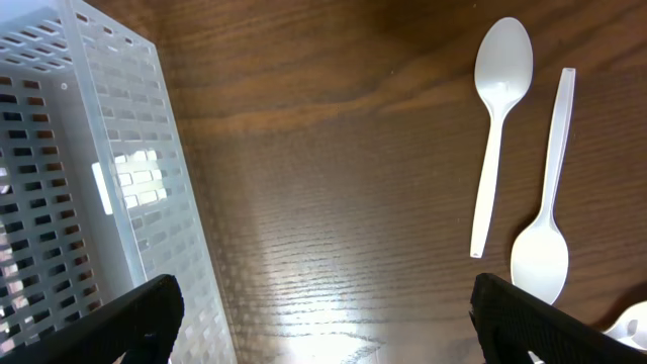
Q1. Tell me how far the end effector's fingertips are from the spoon at (503, 59). In millimetres, please. Answer in JSON.
A1. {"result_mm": 214}

Q2. The perforated bin at (102, 228), left of the hand or right of it? Answer in JSON.
A2. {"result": "left"}

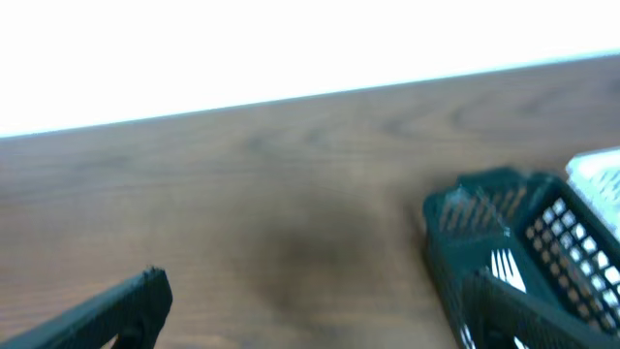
Q3. Tell me how far the end effector's fingertips are from the perforated bin at (513, 226). In millimetres, please. Answer in JSON.
A3. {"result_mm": 308}

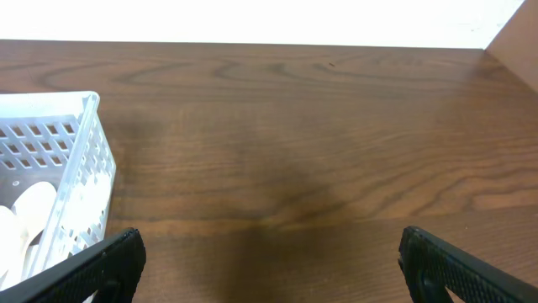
Q4. Tell me how far the end effector's fingertips are from the spoon at (32, 206). In millimetres, please. Answer in JSON.
A4. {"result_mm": 259}

